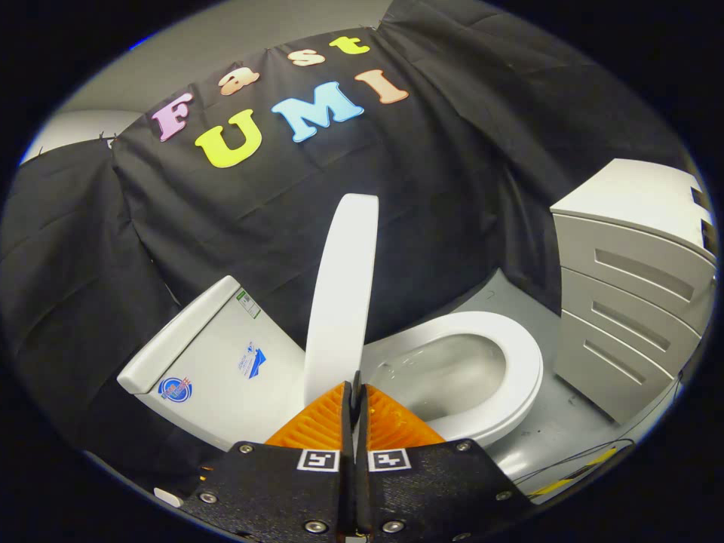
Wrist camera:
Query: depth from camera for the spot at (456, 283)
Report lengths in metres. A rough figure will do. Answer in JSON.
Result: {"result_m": 1.19}
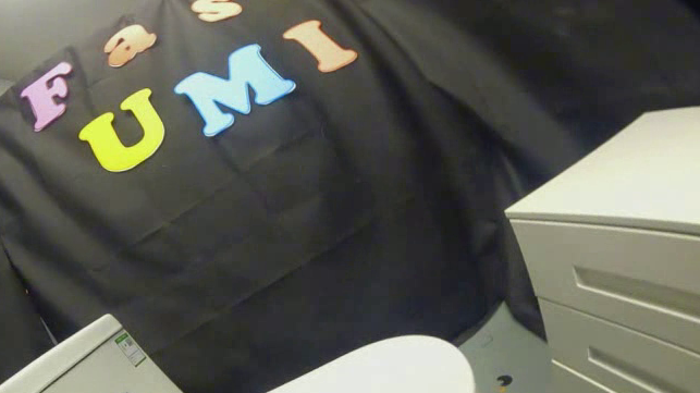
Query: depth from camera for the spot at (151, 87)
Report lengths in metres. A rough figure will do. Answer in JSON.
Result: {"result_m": 1.11}
